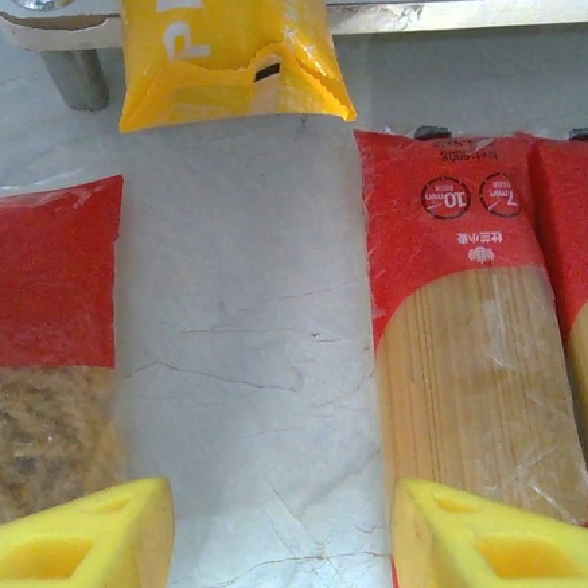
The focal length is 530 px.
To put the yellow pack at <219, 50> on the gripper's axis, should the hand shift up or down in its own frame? up
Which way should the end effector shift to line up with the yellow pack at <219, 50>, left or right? left
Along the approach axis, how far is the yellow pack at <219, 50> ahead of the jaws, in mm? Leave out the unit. 117
